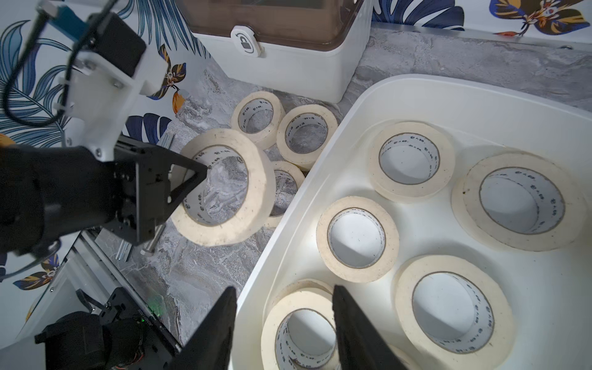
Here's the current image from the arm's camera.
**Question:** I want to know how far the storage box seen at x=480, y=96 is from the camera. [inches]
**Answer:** 10.7in

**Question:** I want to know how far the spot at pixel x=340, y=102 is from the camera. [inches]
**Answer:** 16.8in

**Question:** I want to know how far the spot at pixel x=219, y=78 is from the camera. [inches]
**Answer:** 21.9in

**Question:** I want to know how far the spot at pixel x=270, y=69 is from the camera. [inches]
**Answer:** 16.2in

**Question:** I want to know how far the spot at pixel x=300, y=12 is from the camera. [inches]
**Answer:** 11.6in

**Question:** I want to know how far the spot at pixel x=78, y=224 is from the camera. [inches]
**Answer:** 5.7in

